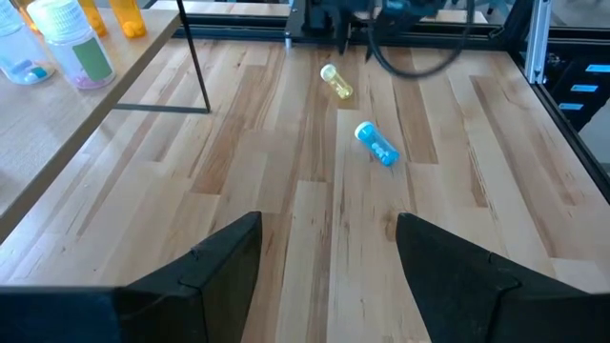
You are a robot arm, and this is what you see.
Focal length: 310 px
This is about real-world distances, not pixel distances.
- The spot at (189,142) and the spot at (47,205): distance?
- I get 17.6 cm.
- Compute the depth of the spot at (494,329) in camera coordinates.
- I'd estimate 6.1 cm.
- Depth of the spot at (450,173) from the viewer?
- 38.7 cm from the camera.
- depth of the spot at (363,302)
- Approximately 28.6 cm.
- Tell me how far into the scene the spot at (189,142) sits, measured from the camera.
- Maybe 42.5 cm.
- camera to the spot at (47,205) distance pls
- The depth is 35.7 cm.
